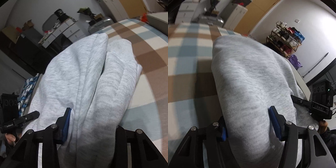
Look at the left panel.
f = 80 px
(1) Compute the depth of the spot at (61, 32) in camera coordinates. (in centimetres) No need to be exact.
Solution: 138 centimetres, roughly.
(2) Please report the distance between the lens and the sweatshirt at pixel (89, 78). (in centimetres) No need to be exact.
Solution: Close to 12 centimetres.
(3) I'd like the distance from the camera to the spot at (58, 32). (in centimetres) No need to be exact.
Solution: 137 centimetres or so.
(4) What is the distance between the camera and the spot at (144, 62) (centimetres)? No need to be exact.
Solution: It's roughly 16 centimetres from the lens.
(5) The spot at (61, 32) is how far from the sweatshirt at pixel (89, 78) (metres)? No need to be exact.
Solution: Around 1.68 metres, point to point.
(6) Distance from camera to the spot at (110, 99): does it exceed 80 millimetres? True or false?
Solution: True.
